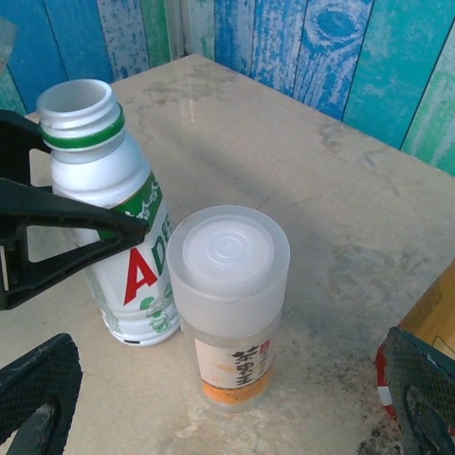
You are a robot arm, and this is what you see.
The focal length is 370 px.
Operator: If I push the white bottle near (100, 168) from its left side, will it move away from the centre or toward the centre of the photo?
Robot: toward the centre
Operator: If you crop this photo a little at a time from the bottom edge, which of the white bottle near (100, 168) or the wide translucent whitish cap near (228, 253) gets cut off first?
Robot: the wide translucent whitish cap
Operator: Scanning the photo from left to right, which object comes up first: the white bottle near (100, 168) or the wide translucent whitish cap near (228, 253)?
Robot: the white bottle
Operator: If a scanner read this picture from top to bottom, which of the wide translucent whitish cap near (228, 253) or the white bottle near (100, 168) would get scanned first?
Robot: the white bottle
